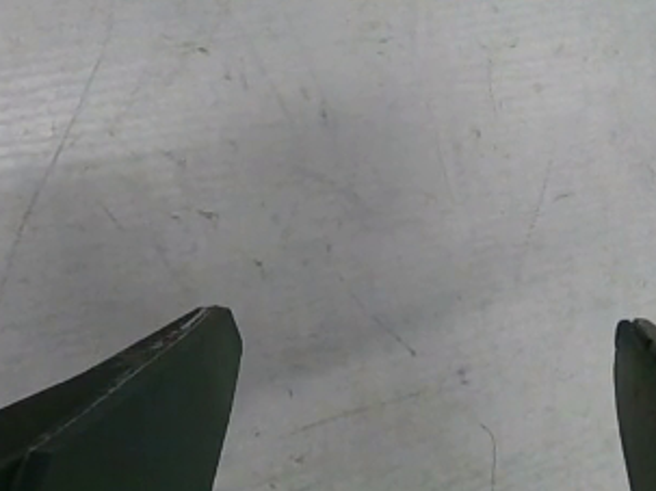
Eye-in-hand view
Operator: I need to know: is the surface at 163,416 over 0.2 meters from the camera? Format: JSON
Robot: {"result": false}
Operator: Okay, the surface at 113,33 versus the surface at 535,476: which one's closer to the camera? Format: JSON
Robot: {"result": "surface at 113,33"}
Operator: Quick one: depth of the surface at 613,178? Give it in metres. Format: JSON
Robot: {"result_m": 0.246}
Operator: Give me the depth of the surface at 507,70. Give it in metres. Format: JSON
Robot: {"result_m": 0.234}
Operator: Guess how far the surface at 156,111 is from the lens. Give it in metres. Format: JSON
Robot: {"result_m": 0.207}
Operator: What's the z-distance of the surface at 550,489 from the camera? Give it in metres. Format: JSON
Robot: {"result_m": 0.242}
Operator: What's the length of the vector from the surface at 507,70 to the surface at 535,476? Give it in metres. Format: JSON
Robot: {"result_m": 0.117}
